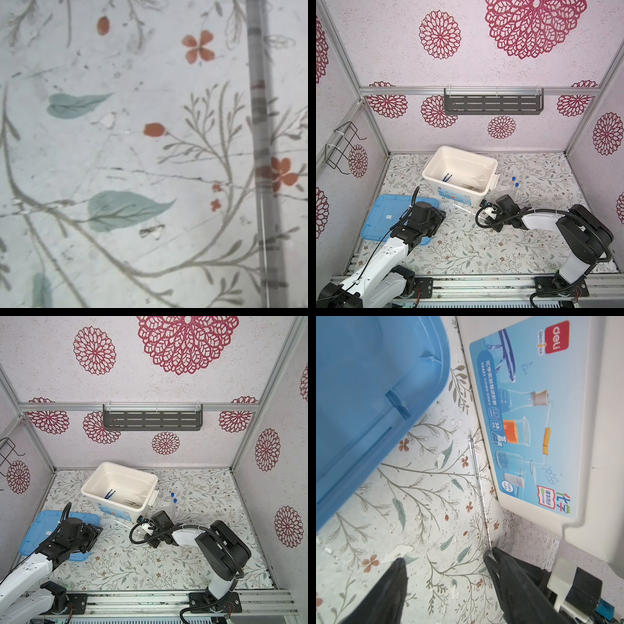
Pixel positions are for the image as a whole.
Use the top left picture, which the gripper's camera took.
Q: Going by depth from the camera, is point (265, 13) the nearer one relative to point (91, 78)? Yes or no?
A: yes
Q: Going by depth from the camera, is point (209, 88) the nearer one relative to point (78, 79)? Yes or no?
A: yes
Q: Going by depth from the camera, is point (185, 179) the nearer one relative to point (108, 3)? Yes or no?
A: yes
Q: What's the camera depth reading for point (112, 93)?
A: 13.4 centimetres
Q: In the actual world, point (185, 179) is how far from point (209, 88)?
A: 3.5 centimetres
